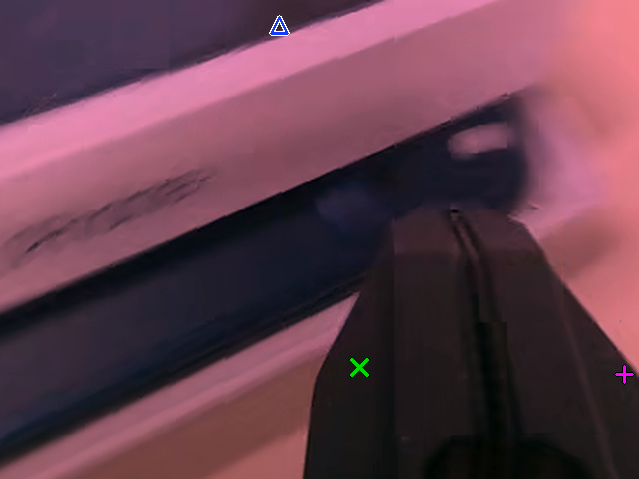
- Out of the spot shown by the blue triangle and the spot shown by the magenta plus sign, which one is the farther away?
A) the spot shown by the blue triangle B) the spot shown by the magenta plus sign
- A
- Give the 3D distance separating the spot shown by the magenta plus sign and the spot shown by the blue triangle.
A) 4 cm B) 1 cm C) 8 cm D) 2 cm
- C
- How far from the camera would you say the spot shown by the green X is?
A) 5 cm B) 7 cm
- B
